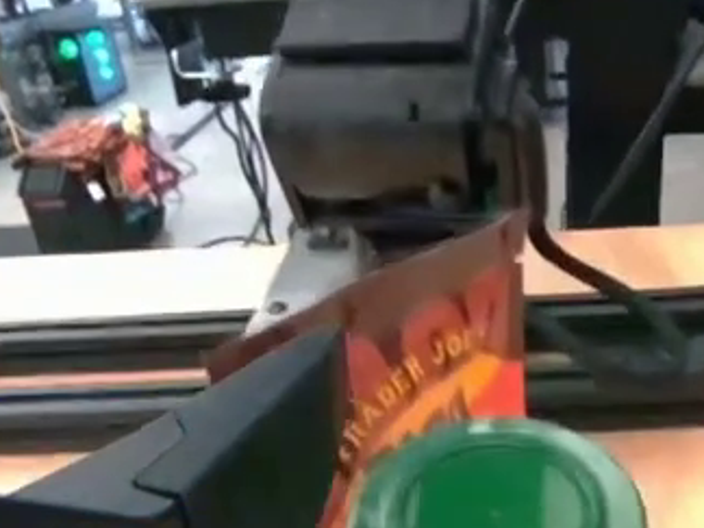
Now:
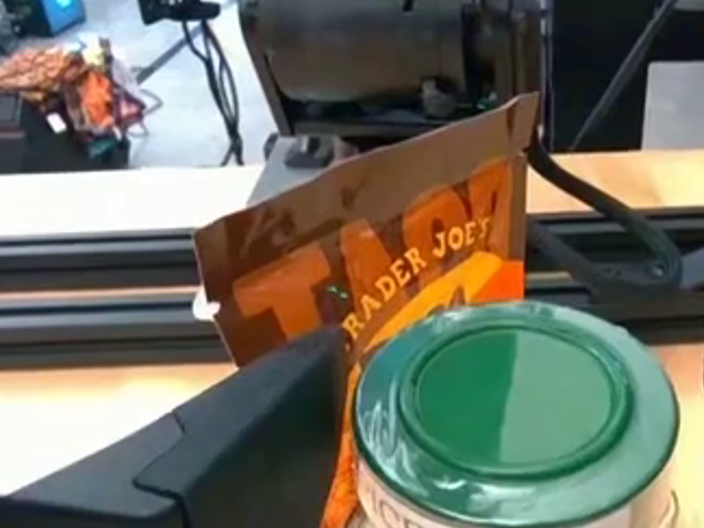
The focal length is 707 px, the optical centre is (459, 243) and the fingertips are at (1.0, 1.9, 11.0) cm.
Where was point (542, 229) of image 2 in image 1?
[546, 313]
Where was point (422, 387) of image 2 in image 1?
[414, 509]
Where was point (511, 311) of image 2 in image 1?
[499, 430]
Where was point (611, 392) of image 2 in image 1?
[585, 511]
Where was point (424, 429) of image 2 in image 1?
out of view
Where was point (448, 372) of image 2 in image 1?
[438, 491]
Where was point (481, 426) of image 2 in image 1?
out of view
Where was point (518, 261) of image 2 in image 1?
[517, 360]
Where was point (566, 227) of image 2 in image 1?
[571, 309]
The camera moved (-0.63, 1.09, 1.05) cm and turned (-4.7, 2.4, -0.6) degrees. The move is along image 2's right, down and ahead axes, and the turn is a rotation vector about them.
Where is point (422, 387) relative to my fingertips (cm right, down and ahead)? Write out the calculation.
Match in image 1: (414, 509)
Lens distortion: small
Without the rotation = (414, 509) rotated by (4.7, -2.4, 0.6) degrees = (383, 445)
Disparity in y = 445 - 387 = 58 px
Pixels from centre = 445 - 243 = 202 px
Depth = (focal length × move down - pixels from centre × move ahead) / disparity = (707 × 1.09 - 202 × 1.05) / 58 = (770.63 - 212.1) / 58 = 558.53 / 58 = 9.6 cm
Right of the camera = (x - centre x) × depth / focal length = (422 - 459) × 9.6 / 707 = -0.5 cm
Down from the camera = (y - centre y) × depth / focal length = (387 - 243) × 9.6 / 707 = 2.0 cm
Offset = (right, down, depth) - fingertips = (-0.5, 2.0, 9.6) - (1.0, 1.9, 11.0) = (-1.5, 0.1, -1.4) cm
Would the fingertips close on that exact spot? yes
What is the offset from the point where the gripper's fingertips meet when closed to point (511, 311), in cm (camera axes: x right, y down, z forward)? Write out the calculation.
Match in image 1: (499, 430)
Lens distortion: small
Without the rotation = (499, 430) rotated by (4.7, -2.4, 0.6) degrees = (467, 369)
Disparity in y = 369 - 311 = 58 px
Pixels from centre = 369 - 243 = 126 px
Depth = (focal length × move down - pixels from centre × move ahead) / disparity = (707 × 1.09 - 126 × 1.05) / 58 = (770.63 - 132.3) / 58 = 638.33 / 58 = 11.0 cm
Right of the camera = (x - centre x) × depth / focal length = (511 - 459) × 11.0 / 707 = 0.8 cm
Down from the camera = (y - centre y) × depth / focal length = (311 - 243) × 11.0 / 707 = 1.1 cm
Offset = (right, down, depth) - fingertips = (0.8, 1.1, 11.0) - (1.0, 1.9, 11.0) = (-0.2, -0.8, 0.0) cm
Would the fingertips close on that exact spot? yes
